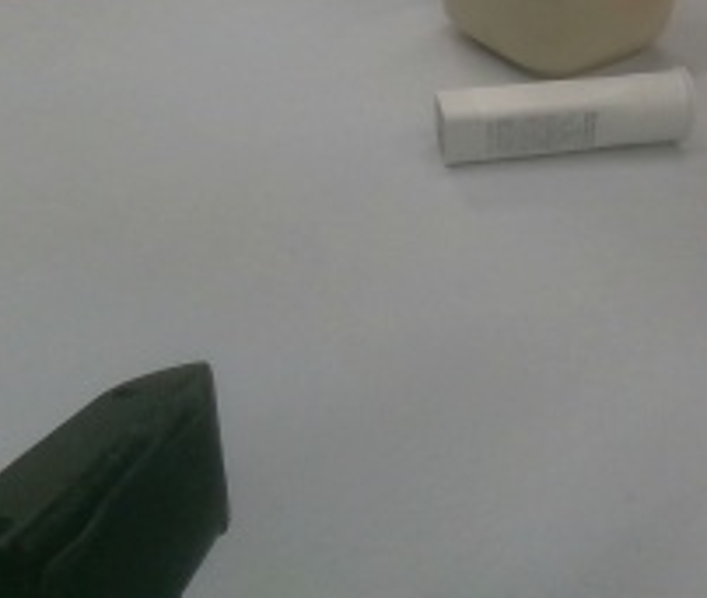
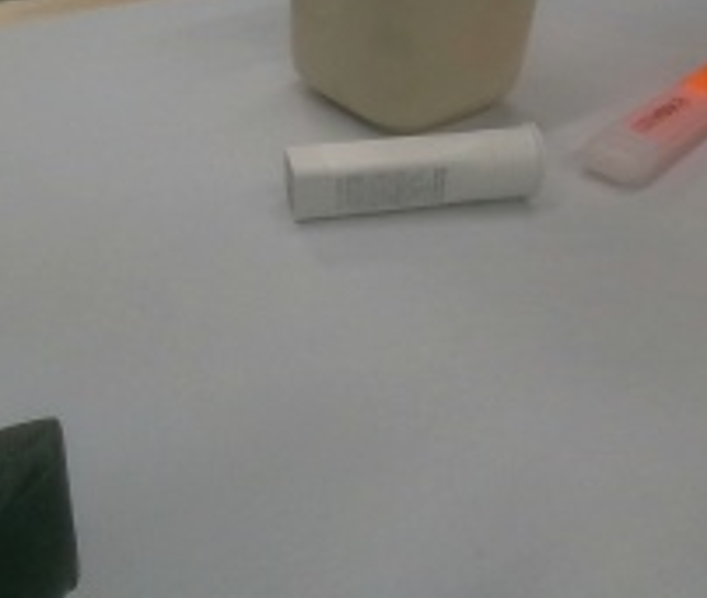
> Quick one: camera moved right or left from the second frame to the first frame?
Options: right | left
left
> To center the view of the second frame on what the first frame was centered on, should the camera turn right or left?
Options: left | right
left
